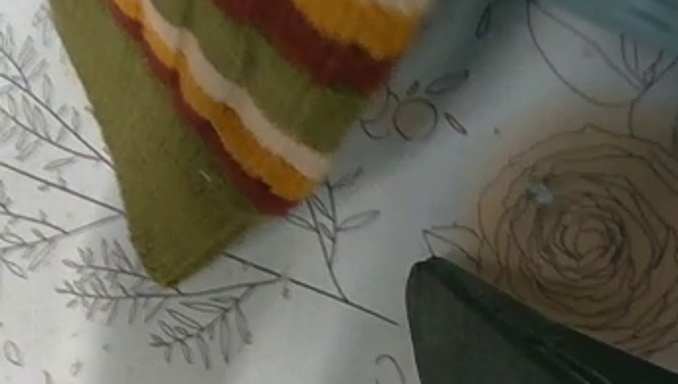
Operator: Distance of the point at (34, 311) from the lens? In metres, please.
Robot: About 0.190 m.
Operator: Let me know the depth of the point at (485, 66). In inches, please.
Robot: About 6.4 in.
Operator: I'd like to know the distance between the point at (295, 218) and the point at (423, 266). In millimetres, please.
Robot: About 34 mm.
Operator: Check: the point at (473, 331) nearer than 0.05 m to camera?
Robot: No.
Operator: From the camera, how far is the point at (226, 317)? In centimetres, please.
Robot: About 17.5 cm.
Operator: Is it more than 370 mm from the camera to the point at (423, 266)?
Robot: No.
